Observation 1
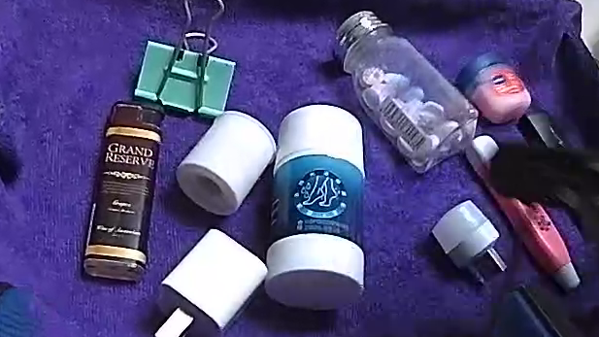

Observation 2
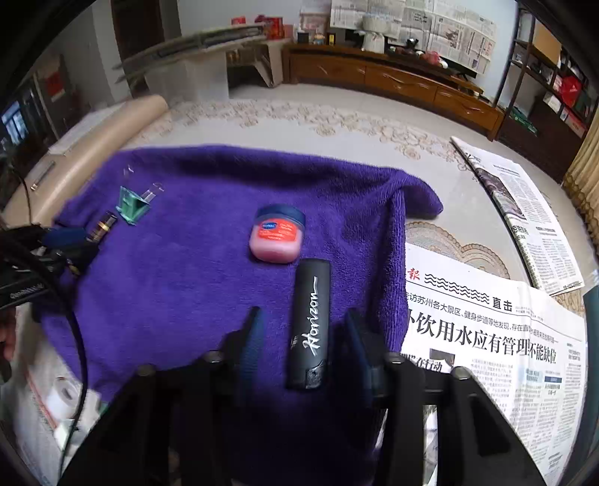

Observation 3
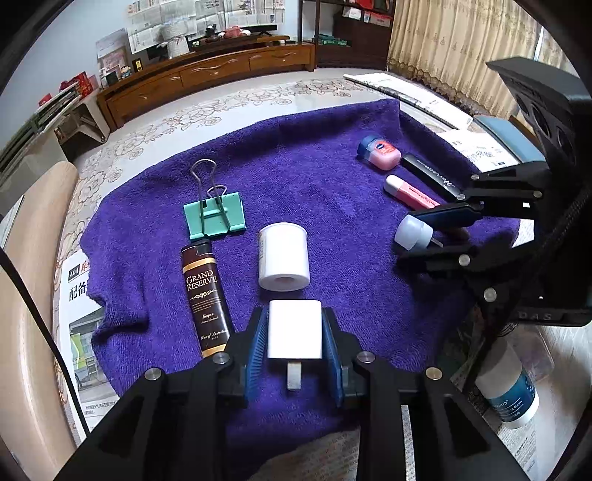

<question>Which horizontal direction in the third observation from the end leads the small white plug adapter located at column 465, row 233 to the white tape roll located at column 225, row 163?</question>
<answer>left</answer>
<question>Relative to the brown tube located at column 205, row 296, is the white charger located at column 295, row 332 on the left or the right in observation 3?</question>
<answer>right</answer>
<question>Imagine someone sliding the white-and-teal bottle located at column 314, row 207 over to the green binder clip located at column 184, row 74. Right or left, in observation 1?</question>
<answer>left</answer>
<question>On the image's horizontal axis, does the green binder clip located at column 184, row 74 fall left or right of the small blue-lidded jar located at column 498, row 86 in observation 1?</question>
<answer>left</answer>
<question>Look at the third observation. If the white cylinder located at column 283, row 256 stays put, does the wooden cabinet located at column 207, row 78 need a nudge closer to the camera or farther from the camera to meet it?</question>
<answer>closer</answer>
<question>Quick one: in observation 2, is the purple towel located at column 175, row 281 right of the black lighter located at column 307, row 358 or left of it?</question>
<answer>left</answer>
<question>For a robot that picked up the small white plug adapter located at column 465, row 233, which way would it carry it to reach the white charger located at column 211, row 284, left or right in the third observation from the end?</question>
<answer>left</answer>
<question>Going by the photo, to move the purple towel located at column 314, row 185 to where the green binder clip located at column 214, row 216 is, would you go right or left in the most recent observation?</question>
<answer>left</answer>
